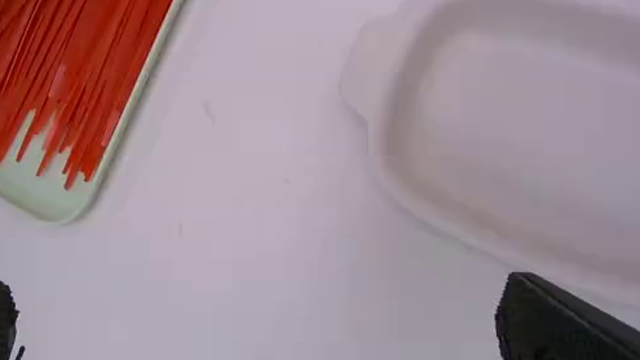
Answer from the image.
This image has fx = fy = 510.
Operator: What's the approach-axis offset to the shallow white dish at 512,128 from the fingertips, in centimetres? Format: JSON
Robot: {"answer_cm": 19.8}
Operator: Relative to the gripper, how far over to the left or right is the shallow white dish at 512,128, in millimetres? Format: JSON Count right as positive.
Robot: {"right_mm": 151}
